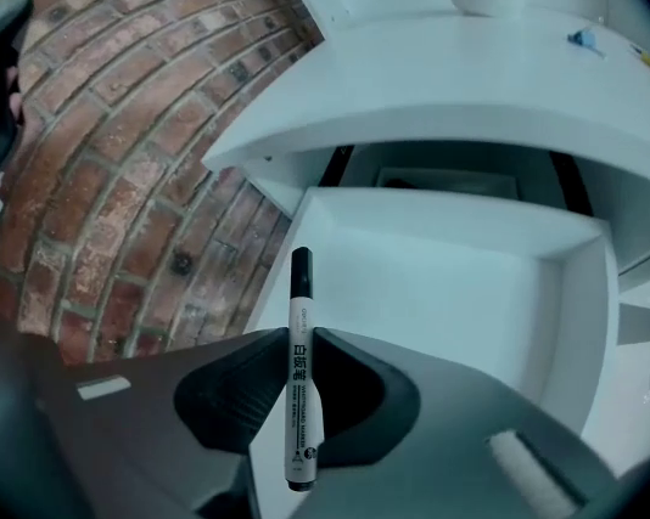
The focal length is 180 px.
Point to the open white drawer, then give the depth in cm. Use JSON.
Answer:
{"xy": [452, 285], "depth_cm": 19.5}

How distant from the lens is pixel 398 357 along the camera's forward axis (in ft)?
0.24

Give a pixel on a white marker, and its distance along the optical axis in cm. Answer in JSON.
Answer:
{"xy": [298, 370], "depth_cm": 10.3}

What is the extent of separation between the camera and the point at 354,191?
204 mm

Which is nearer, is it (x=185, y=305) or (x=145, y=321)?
(x=145, y=321)

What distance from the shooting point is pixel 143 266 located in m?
0.19

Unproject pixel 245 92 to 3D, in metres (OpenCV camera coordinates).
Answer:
(-0.145, -0.314, 0.245)

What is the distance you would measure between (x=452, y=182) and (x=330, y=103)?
19.33 inches

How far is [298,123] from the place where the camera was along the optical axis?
0.250ft

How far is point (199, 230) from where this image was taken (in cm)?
25.6

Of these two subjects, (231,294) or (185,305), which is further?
(231,294)

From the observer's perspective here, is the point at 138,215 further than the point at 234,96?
No

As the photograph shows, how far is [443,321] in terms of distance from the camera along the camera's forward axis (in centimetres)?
18.7

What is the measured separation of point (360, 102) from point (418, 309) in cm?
20.9

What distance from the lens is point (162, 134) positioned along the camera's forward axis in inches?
6.43

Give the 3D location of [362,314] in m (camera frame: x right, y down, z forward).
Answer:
(0.047, 0.069, 0.229)

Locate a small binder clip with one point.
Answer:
(580, 38)

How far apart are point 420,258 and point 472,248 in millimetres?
66

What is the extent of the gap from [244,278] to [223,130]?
28.8 cm

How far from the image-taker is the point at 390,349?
8.3cm
